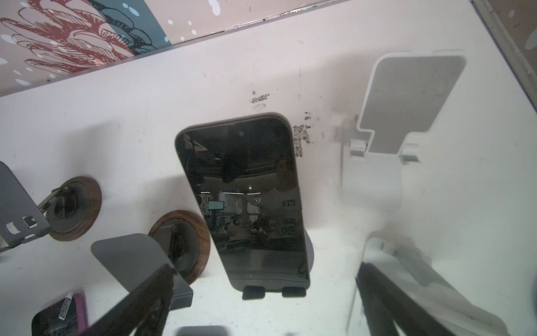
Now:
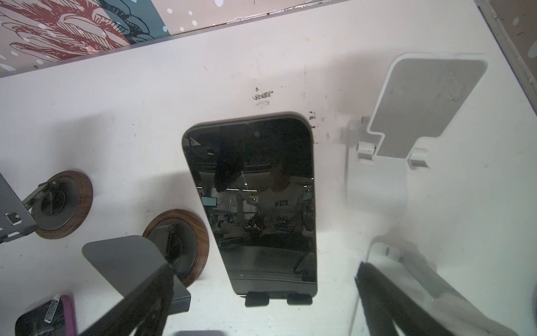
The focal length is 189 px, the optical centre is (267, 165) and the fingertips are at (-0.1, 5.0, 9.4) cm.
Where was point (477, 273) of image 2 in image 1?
[474, 267]
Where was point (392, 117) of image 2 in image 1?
[380, 114]
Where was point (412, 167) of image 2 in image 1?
[403, 162]
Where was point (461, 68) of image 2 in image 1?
[441, 64]
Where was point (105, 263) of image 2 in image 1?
[112, 260]
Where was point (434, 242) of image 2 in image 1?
[430, 237]
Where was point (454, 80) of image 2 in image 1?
[436, 76]
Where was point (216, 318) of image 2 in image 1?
[217, 313]
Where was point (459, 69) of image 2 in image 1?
[439, 65]
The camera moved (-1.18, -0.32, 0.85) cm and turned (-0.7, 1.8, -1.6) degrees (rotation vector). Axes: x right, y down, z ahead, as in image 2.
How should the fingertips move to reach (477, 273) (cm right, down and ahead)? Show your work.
Match in image 1: (474, 267)
Lens distortion: small
With the camera's turn undone = (474, 267) rotated by (0.7, -1.8, 1.6) degrees = (457, 266)
Shift in x = 457 − 477 = -20 px
Pixels from centre = 457 − 267 = 190 px
Depth = (focal length × move right − pixels from centre × move ahead) ÷ shift = (189 × (-1.18) − 190 × 0.85) ÷ (-20) = (-223.02 − 161.5) ÷ (-20) = -384.52 ÷ (-20) = 19.2 cm
Right of the camera ≈ 21.4 cm
Down from the camera ≈ 10.4 cm
Offset = (right, down, depth) − fingertips = (21.4, 10.4, 19.2) − (-0.1, 5.0, 9.4) = (21.5, 5.4, 9.8) cm
Between the fingers? no
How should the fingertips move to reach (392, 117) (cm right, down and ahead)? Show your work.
Match in image 1: (380, 114)
Lens distortion: small
With the camera's turn undone = (380, 114) rotated by (0.7, -1.8, 1.6) degrees = (374, 116)
Shift in x = 374 − 392 = -18 px
Pixels from centre = 374 − 267 = 107 px
Depth = (focal length × move right − pixels from centre × move ahead) ÷ shift = (189 × (-1.18) − 107 × 0.85) ÷ (-18) = (-223.02 − 90.95) ÷ (-18) = -313.97 ÷ (-18) = 17.4 cm
Right of the camera ≈ 11.6 cm
Down from the camera ≈ -4.1 cm
Offset = (right, down, depth) − fingertips = (11.6, -4.1, 17.4) − (-0.1, 5.0, 9.4) = (11.7, -9.1, 8.0) cm
Between the fingers? no
